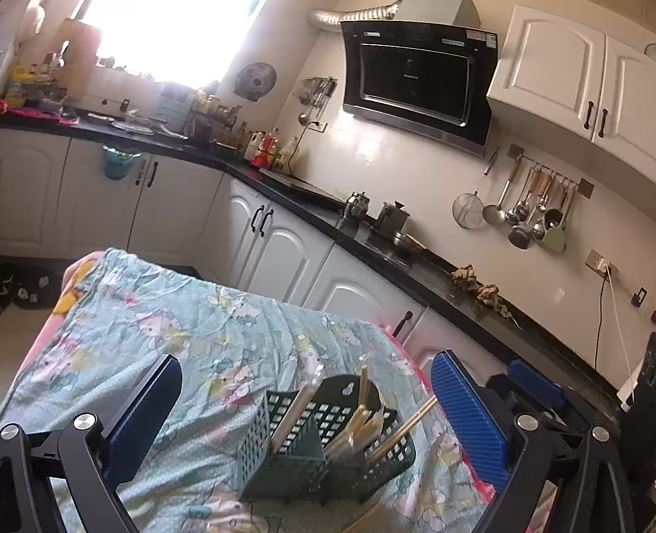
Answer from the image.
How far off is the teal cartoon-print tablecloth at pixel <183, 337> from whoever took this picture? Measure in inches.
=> Approximately 18.1 inches.
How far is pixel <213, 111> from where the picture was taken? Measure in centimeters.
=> About 169.6 centimeters from the camera.
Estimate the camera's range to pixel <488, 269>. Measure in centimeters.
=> About 123.0 centimeters.
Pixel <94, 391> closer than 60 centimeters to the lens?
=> yep
